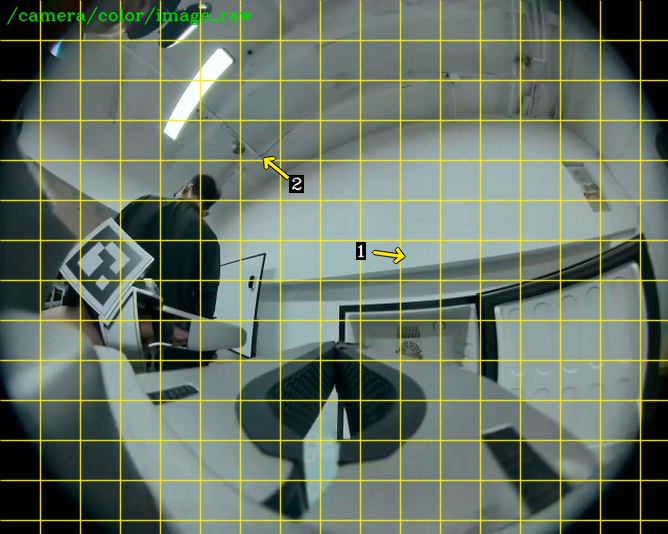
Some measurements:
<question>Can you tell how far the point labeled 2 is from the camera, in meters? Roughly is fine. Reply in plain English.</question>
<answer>I'd estimate 1.8m.</answer>
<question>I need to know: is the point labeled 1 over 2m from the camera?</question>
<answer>No</answer>
